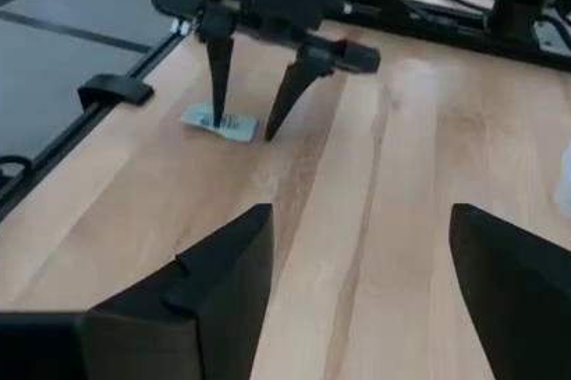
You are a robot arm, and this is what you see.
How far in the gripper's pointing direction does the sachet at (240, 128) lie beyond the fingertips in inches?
The forward offset of the sachet at (240, 128) from the gripper's fingertips along the tool axis is 11 inches.

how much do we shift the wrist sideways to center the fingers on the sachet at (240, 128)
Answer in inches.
The arm's lateral step to align the jaws with the sachet at (240, 128) is 3 inches to the left.

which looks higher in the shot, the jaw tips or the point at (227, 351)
In the shot, the jaw tips appear higher than the point at (227, 351).

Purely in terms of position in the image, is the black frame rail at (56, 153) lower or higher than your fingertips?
The black frame rail at (56, 153) is higher in the image.

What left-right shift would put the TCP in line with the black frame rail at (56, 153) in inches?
The lateral move that lines the hand up with the black frame rail at (56, 153) is 8 inches to the left.

